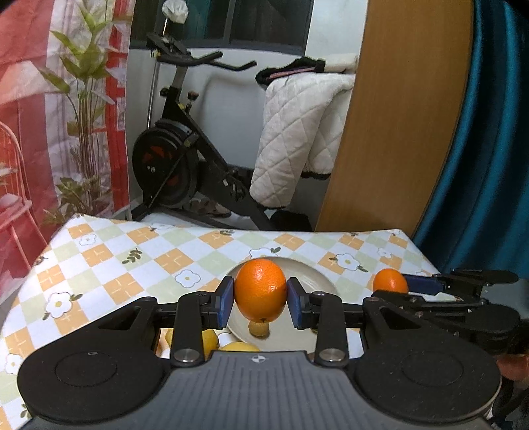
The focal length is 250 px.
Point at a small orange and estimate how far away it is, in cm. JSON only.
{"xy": [260, 288], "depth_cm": 13.9}
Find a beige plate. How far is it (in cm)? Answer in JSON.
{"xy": [283, 338], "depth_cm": 32.8}
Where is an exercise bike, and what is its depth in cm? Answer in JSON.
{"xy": [177, 163], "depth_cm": 117.5}
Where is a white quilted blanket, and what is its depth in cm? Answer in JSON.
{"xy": [305, 106], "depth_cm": 72.6}
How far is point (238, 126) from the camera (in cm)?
130.3
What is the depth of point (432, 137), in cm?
51.9
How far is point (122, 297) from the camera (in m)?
0.340
